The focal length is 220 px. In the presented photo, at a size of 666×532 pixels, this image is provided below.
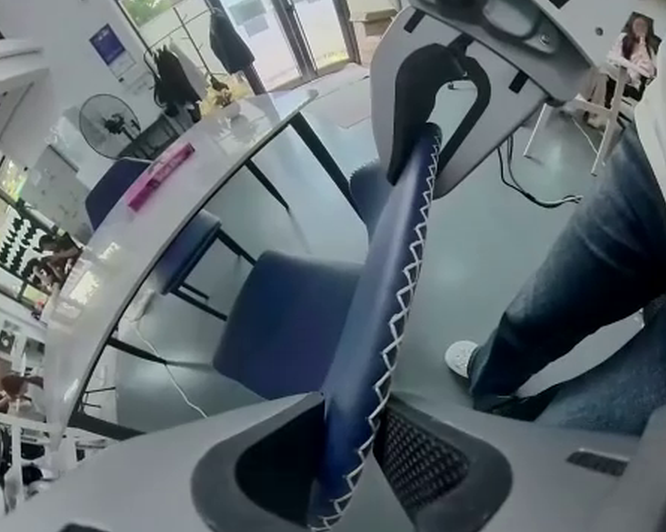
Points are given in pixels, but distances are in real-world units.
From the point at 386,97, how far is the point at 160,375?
1.684 meters

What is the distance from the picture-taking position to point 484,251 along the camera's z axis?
0.940 meters

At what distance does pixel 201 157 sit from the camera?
0.507 metres

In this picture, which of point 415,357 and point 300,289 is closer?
point 300,289

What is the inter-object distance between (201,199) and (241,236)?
1171 millimetres

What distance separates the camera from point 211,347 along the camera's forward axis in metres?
1.125

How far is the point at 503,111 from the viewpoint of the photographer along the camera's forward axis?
0.095 metres

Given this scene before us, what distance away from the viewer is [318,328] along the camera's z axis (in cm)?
52.5

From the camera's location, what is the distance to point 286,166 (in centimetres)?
175.6

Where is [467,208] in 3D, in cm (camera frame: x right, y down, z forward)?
(71.2, -31.7, 108.0)

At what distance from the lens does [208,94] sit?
92.44 inches

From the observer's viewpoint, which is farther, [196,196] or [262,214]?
[262,214]

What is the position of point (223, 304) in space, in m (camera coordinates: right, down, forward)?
(-0.629, 0.213, 1.223)

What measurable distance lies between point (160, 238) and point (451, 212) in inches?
47.71

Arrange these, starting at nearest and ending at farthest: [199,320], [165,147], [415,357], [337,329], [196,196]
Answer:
[196,196] < [337,329] < [415,357] < [199,320] < [165,147]

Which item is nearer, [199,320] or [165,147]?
[199,320]

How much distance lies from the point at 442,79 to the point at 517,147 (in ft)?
5.683

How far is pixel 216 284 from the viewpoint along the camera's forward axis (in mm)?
1319

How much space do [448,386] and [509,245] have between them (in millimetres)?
721

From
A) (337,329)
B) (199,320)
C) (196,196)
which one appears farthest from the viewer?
(199,320)

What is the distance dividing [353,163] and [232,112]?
3.462 feet

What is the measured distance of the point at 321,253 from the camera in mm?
1200

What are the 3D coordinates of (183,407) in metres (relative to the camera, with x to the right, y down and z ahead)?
(-0.825, 0.752, 0.975)
